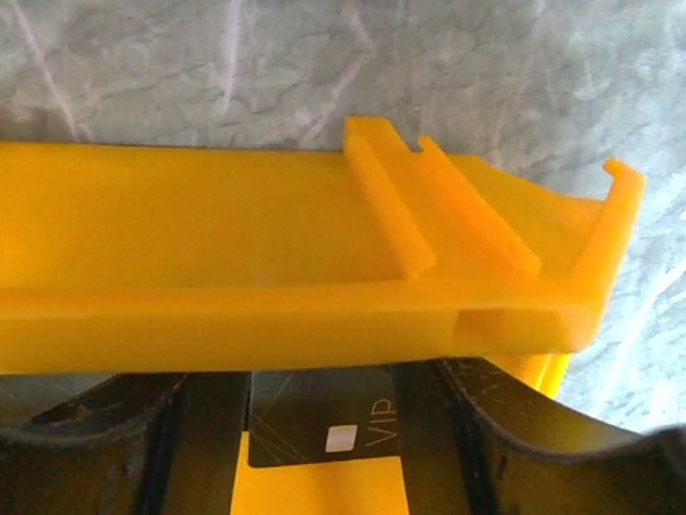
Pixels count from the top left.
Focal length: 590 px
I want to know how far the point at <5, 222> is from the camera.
I'd estimate 9.3 cm.

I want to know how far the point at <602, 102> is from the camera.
I'd estimate 14.9 cm.

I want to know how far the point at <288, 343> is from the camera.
I'd estimate 8.2 cm.

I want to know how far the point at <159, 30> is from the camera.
I'd estimate 12.1 cm.

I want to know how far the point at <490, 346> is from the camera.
I'd estimate 9.0 cm.

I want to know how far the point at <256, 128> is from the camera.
I'd estimate 13.6 cm.

